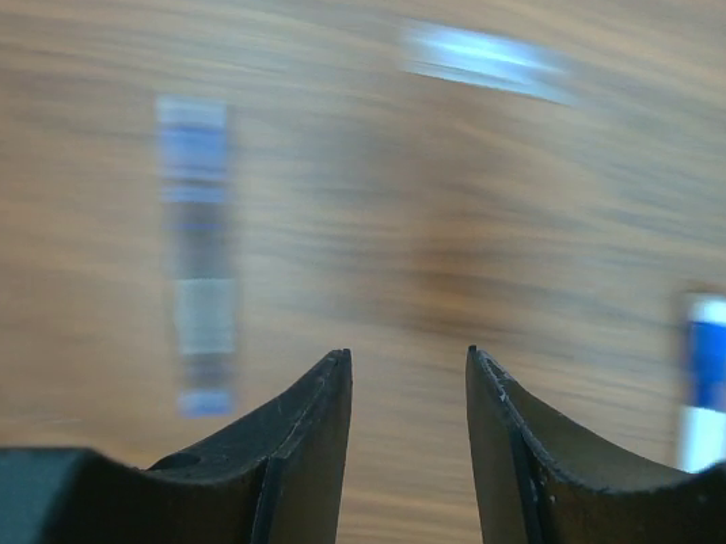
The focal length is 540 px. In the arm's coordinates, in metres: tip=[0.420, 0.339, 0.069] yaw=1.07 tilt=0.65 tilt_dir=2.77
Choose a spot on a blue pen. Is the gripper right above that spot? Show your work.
Blue pen: pixel (721, 326)
Where the gripper would land: (421, 314)
Error right in the picture ≈ 0.108 m
Error up in the picture ≈ -0.003 m
Picture right, in the arm's axes = (cos(yaw), sin(yaw)) = (cos(1.07), sin(1.07)) = (0.480, 0.877)
Picture up, in the arm's axes = (-sin(yaw), cos(yaw)) = (-0.877, 0.480)
Move = error right * picture right + error up * picture up = 0.108 * (0.480, 0.877) + (-0.003) * (-0.877, 0.480) = (0.054, 0.093) m
Goal = tip + move = (0.420, 0.339) + (0.054, 0.093) = (0.474, 0.432) m
Distance to move = sqrt(0.054^2 + 0.093^2) = 0.108 m
Lined up (within 0.02 m)? 0.108 >= 0.02, so no
